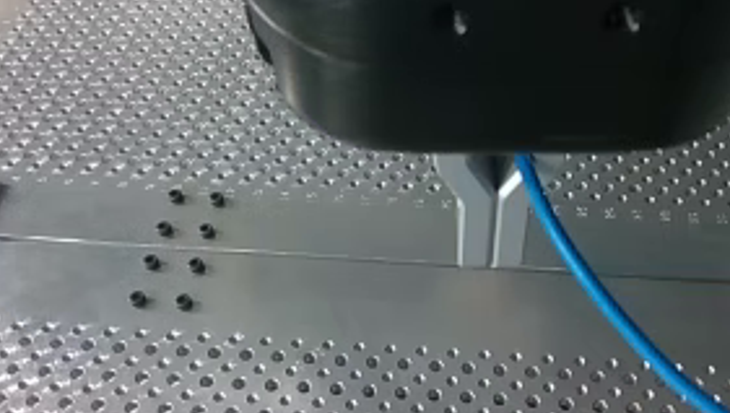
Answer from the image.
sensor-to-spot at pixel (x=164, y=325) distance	52.0 centimetres
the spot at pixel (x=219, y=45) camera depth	70.7 centimetres
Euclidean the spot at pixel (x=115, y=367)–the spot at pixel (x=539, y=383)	26.2 centimetres
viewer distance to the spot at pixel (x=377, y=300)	52.4 centimetres
